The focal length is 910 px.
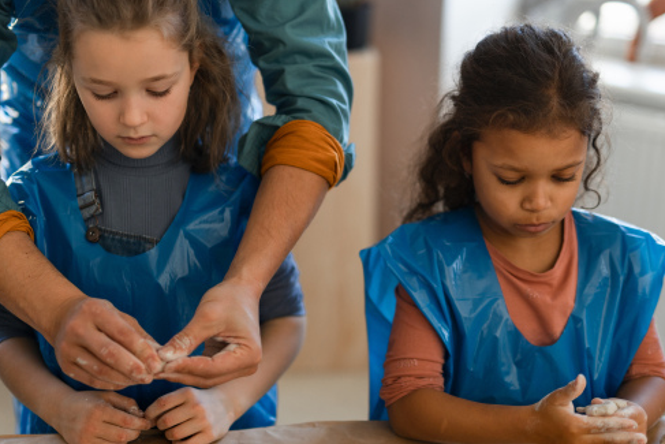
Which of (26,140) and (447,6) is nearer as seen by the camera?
(26,140)

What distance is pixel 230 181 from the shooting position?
133cm

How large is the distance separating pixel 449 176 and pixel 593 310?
0.29 metres

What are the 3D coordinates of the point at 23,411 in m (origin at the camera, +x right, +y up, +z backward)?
(-0.48, -0.30, -1.41)

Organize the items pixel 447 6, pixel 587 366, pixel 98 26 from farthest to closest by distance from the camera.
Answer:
pixel 447 6 → pixel 587 366 → pixel 98 26

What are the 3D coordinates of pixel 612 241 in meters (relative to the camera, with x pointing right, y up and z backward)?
(0.42, -0.03, -1.37)

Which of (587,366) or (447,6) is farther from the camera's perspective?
(447,6)

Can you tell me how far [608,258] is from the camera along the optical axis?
136 centimetres

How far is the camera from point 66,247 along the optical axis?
1275 millimetres

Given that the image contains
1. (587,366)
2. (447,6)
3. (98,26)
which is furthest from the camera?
(447,6)

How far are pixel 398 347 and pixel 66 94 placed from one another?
1.89 feet

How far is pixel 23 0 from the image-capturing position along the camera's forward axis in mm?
1224

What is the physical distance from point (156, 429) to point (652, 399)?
26.5 inches

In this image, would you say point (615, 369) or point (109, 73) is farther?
point (615, 369)

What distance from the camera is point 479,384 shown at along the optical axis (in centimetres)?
133

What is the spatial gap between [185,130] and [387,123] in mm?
1741

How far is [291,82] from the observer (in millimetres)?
1270

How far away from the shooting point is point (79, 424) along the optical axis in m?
1.14

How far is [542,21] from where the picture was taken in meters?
1.35

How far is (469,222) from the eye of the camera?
4.50 feet

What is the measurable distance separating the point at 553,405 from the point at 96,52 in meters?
0.70

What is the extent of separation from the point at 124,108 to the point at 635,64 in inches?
82.6

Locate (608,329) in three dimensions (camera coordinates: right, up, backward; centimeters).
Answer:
(40, -16, -134)
